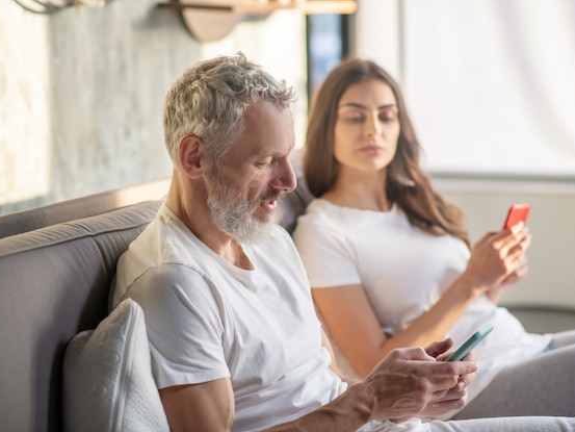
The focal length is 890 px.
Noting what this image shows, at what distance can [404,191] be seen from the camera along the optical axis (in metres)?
2.49

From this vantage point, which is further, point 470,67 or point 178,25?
point 470,67

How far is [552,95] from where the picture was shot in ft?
12.1

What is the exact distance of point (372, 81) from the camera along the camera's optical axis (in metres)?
2.40

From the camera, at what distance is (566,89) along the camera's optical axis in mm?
3656

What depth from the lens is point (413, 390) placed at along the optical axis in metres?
1.52

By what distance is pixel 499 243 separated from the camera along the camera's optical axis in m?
2.31

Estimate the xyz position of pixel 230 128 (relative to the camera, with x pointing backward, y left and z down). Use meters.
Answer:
(-1.51, 0.10, -0.15)

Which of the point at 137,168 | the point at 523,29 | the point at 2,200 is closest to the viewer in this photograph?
the point at 2,200

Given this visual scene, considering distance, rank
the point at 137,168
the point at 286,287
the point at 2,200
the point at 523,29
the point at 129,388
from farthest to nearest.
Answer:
the point at 523,29 > the point at 137,168 > the point at 2,200 > the point at 286,287 > the point at 129,388

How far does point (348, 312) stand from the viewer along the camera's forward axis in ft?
6.96

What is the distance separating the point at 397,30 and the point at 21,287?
9.52 ft

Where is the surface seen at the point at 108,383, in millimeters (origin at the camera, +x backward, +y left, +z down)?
(-1321, 264, 247)

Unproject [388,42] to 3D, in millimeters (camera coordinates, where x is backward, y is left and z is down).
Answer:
(-3968, -450, -774)

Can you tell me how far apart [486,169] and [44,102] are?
2.23 metres

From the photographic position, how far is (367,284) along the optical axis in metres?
2.24

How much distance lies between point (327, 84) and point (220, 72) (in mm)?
943

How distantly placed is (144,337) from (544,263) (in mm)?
2533

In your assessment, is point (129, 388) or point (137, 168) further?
point (137, 168)

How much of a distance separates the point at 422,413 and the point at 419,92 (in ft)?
8.08

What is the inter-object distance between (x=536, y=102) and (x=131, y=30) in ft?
6.19

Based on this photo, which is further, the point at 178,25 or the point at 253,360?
the point at 178,25

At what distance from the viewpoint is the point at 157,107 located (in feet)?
8.93
